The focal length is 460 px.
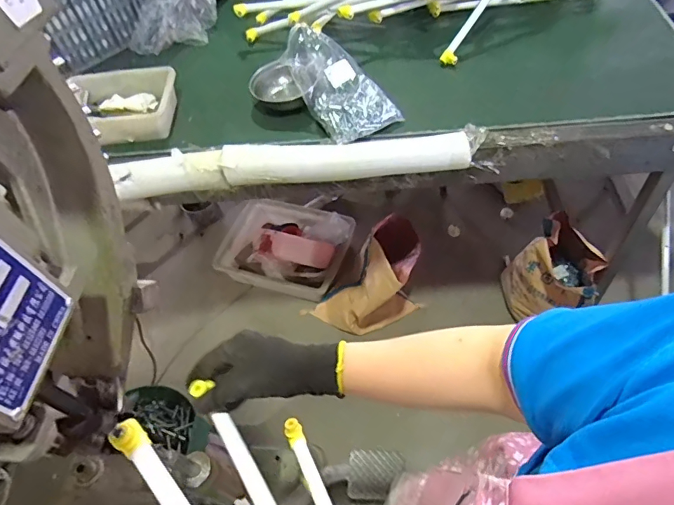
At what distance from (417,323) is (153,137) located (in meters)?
1.109

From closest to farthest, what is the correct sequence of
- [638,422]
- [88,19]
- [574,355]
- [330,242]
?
1. [638,422]
2. [574,355]
3. [88,19]
4. [330,242]

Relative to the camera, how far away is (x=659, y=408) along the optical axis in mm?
199

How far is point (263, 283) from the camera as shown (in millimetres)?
1803

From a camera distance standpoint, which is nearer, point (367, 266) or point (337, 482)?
point (337, 482)

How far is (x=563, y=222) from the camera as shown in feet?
4.500

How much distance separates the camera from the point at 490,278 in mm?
1880

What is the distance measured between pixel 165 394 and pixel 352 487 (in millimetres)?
739

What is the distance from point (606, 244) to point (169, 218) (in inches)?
75.12

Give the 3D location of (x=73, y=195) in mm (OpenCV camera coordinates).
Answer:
(-164, -36, 306)

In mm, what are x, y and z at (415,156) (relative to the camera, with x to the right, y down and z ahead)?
(163, -195, 922)

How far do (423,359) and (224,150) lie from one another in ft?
2.203

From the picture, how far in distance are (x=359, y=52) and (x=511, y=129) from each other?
0.478 metres

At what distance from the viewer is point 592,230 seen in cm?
194.5

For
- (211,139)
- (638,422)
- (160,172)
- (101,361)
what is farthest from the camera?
(211,139)

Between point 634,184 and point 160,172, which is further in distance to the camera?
point 634,184

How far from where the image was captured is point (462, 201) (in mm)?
2010

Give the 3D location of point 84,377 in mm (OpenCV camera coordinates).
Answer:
(-189, 95, 363)

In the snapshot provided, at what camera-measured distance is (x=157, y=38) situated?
1227 millimetres

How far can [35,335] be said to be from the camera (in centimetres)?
25.8

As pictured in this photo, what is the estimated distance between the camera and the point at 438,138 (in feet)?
3.054

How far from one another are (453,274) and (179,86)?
1266mm

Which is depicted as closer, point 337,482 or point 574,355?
point 574,355
